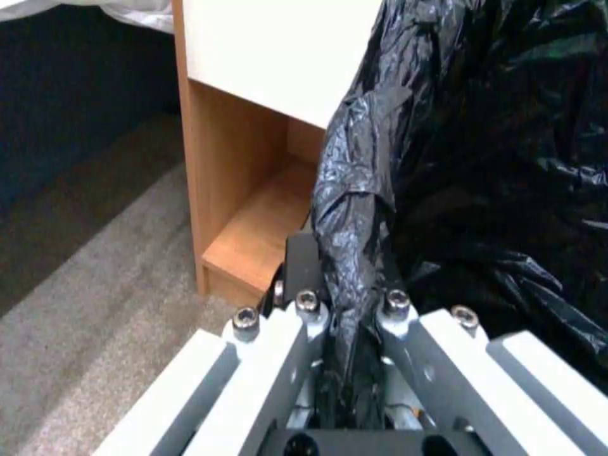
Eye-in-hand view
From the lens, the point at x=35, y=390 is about 40.8 centimetres away.
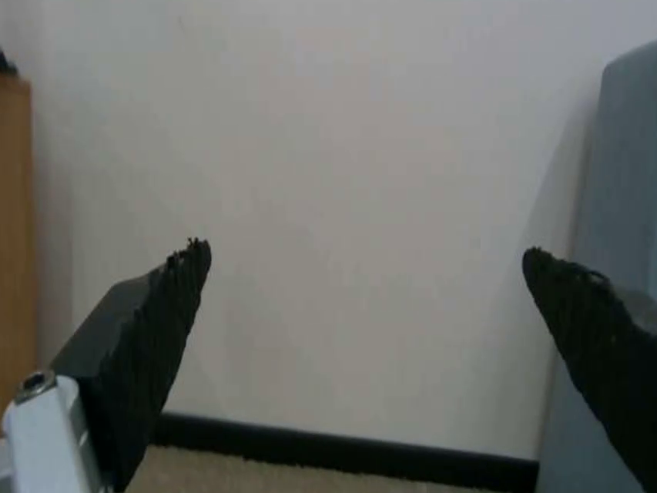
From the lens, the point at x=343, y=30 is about 60.0 centimetres away.
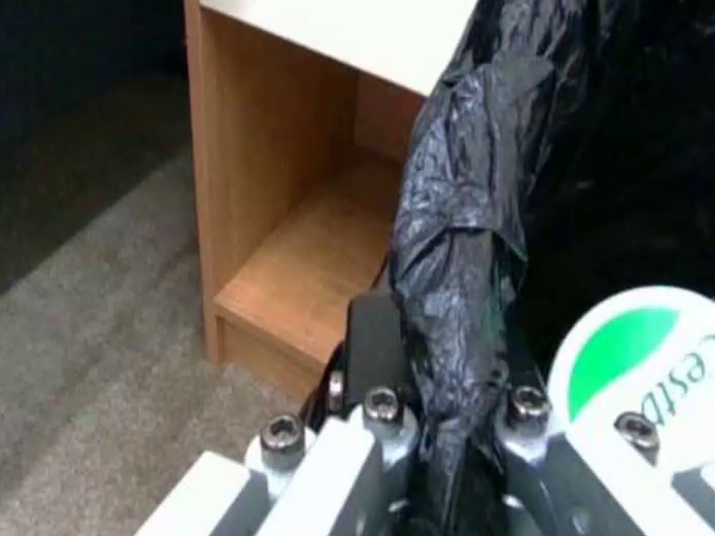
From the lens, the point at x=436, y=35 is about 25.8 centimetres away.
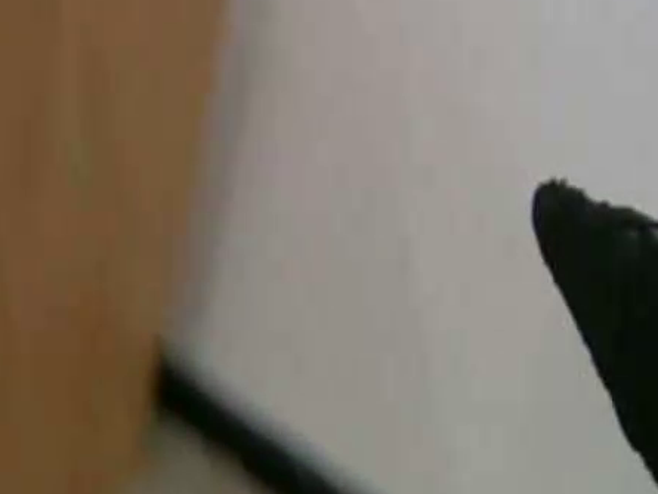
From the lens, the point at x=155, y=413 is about 66.5 centimetres away.
